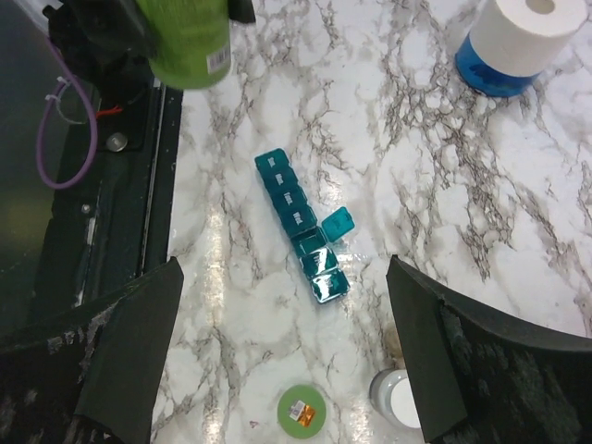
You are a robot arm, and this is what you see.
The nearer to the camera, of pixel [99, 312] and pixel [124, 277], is pixel [99, 312].
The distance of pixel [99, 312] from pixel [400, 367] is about 36.2 centimeters.
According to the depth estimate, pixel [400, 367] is 39.0 centimeters from the camera.
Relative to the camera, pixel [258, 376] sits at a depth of 39.2 centimeters.
